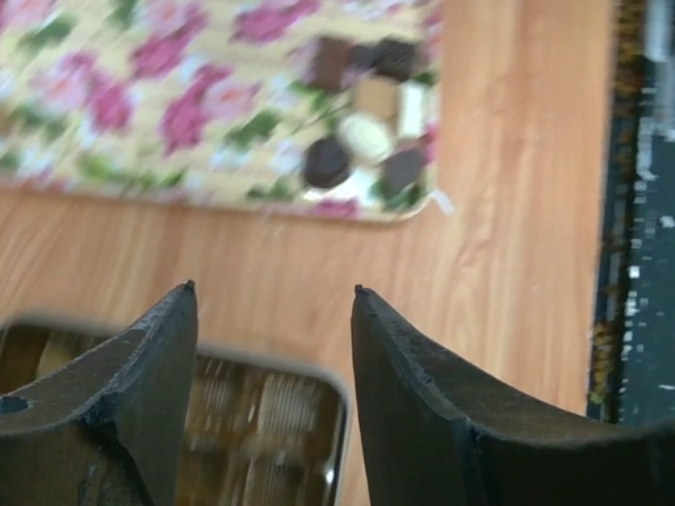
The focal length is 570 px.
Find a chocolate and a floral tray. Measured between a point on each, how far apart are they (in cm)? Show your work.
Chocolate: pixel (328, 159), depth ≈ 35.1 cm
Floral tray: pixel (135, 96), depth ≈ 36.3 cm
Offset across the image ≈ 12.9 cm
Depth offset = 36.3 - 35.1 = 1.2 cm
Total distance = sqrt(offset across the image^2 + depth offset^2) = sqrt(12.9^2 + 1.2^2) = 13.0 cm
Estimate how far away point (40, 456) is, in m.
0.049
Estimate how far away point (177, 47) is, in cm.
37.2
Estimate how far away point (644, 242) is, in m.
0.363
